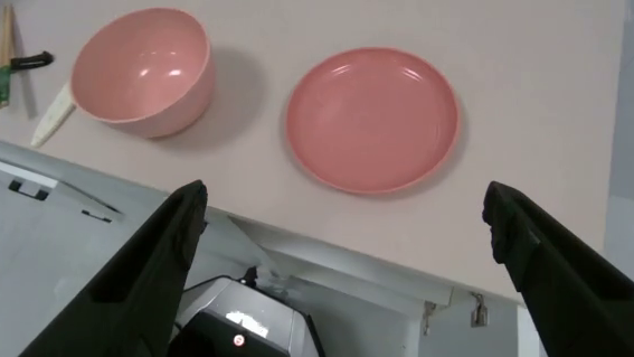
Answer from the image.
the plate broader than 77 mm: Yes.
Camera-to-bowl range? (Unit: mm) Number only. 415
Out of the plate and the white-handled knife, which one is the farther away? white-handled knife
